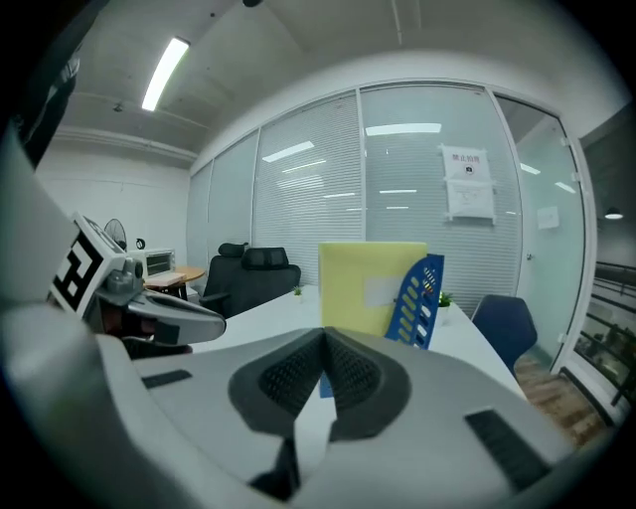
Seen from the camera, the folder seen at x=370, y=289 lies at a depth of 10.2 in.
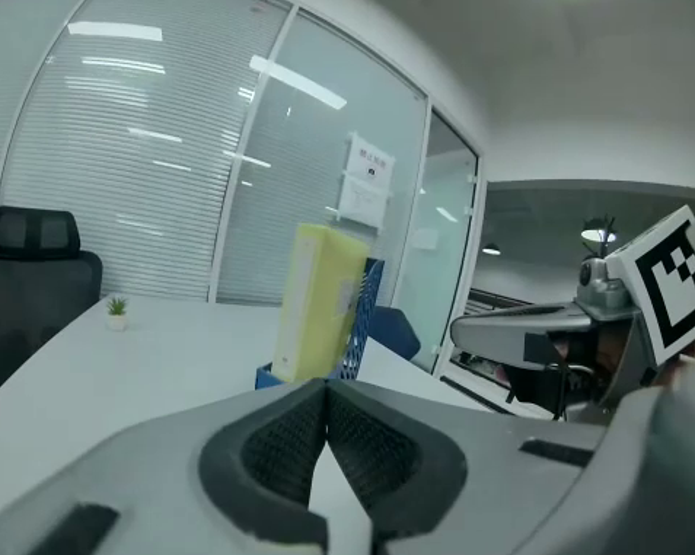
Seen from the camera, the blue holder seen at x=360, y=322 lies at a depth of 16.9 in.
